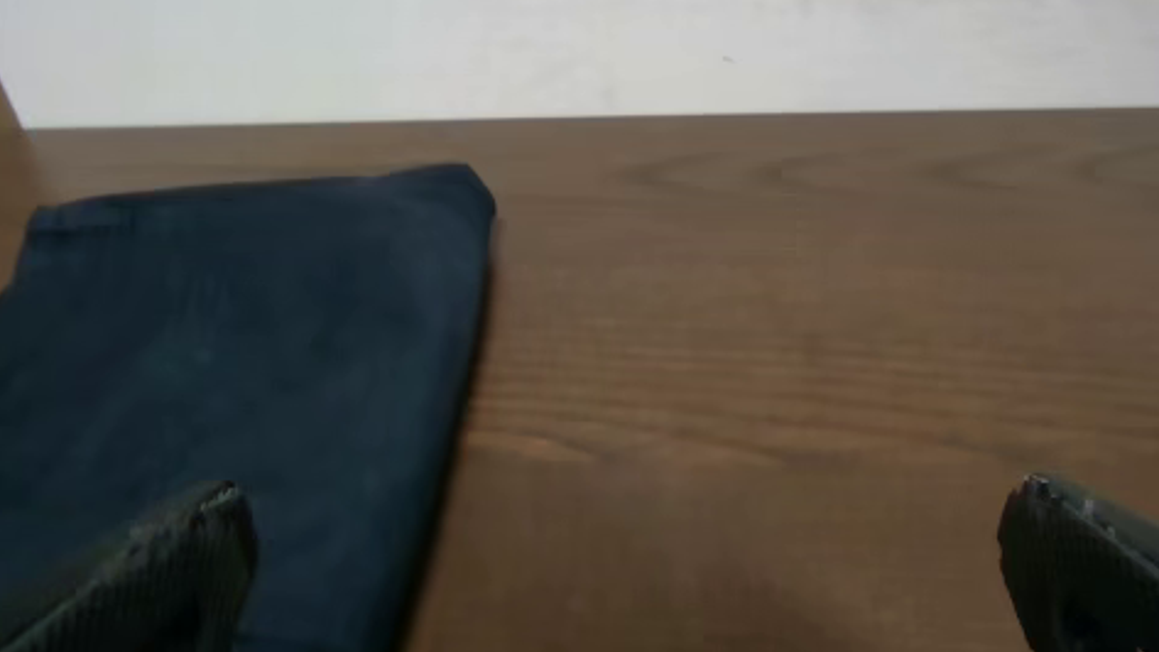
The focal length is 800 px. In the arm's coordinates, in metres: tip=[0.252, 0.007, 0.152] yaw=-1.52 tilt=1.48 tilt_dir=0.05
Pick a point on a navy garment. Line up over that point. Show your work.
Navy garment: pixel (224, 337)
Spot straight below the gripper: below the picture
Offset right in the picture ≈ -0.179 m
Offset up in the picture ≈ 0.206 m
Picture right, in the arm's axes = (cos(yaw), sin(yaw)) = (cos(-1.52), sin(-1.52)) = (0.051, -0.999)
Picture up, in the arm's axes = (-sin(yaw), cos(yaw)) = (0.999, 0.051)
Move = offset right · picture right + offset up · picture up = -0.179 · (0.051, -0.999) + 0.206 · (0.999, 0.051) = (0.197, 0.189) m
New position = tip + move = (0.252, 0.007) + (0.197, 0.189) = (0.449, 0.196) m
Distance to move = √(0.197² + 0.189²) = 0.273 m
Lined up already (within 0.02 m)? 0.273 ≥ 0.02, so no
